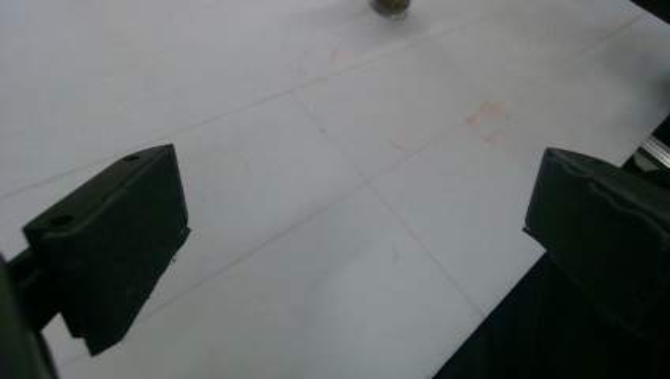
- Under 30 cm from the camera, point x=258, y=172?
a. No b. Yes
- b.
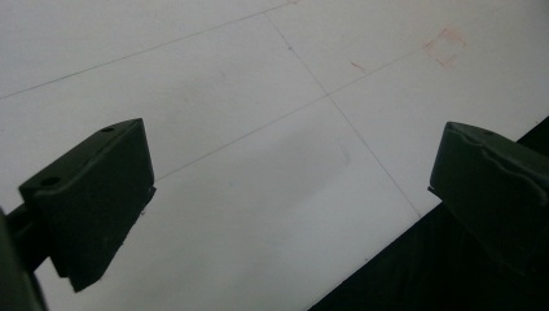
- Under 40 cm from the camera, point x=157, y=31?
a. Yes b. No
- a.
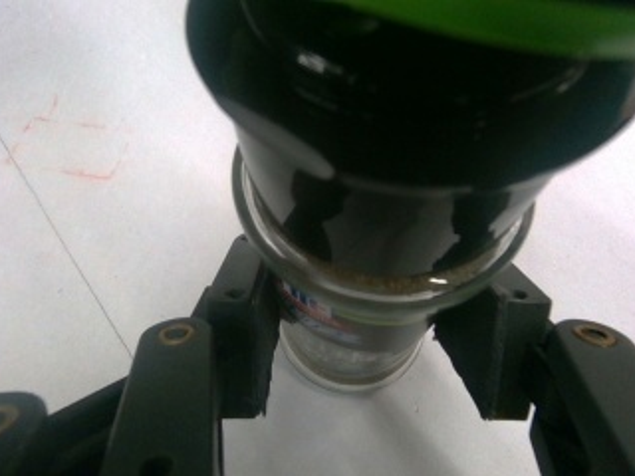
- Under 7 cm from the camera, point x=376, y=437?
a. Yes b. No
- b.
